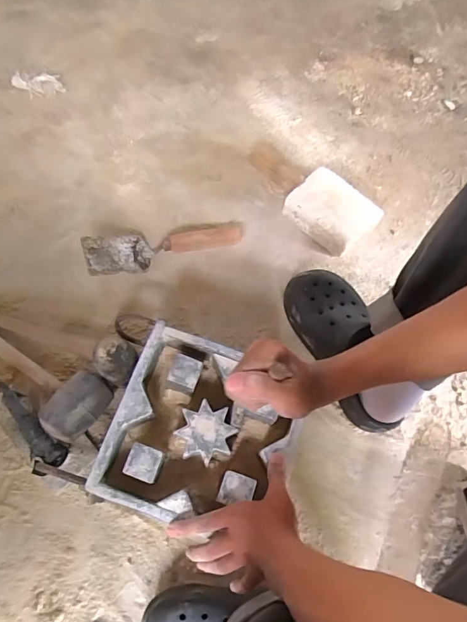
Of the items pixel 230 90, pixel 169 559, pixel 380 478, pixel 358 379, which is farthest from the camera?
pixel 230 90

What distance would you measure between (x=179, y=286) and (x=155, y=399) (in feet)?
0.73

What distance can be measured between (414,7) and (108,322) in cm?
116.2

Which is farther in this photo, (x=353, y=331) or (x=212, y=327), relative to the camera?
(x=212, y=327)

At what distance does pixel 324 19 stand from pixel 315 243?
656 mm

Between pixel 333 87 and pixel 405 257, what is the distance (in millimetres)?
439

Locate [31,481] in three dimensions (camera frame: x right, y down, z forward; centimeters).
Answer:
(-29.7, 25.2, 57.7)

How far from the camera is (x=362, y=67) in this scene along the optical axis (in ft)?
3.27

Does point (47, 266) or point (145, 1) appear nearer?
point (47, 266)

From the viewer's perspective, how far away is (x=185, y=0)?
3.299 ft

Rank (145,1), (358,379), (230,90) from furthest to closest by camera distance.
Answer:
(145,1) → (230,90) → (358,379)

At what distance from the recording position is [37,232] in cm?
74.1

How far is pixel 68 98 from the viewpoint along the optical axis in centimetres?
87.0

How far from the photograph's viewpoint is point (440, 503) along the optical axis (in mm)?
503

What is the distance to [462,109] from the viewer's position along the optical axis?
0.98 m

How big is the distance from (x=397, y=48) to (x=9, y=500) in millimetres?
1264

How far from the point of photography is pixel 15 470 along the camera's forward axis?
1.900 ft

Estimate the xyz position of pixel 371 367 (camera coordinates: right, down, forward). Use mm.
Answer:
(131, 55, 393)

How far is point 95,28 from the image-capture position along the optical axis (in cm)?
95.0

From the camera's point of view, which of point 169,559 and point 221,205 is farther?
point 221,205

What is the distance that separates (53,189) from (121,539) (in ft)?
2.05

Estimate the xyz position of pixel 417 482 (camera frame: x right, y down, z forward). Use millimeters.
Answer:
(256, 239, 564)

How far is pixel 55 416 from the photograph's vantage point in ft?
1.78
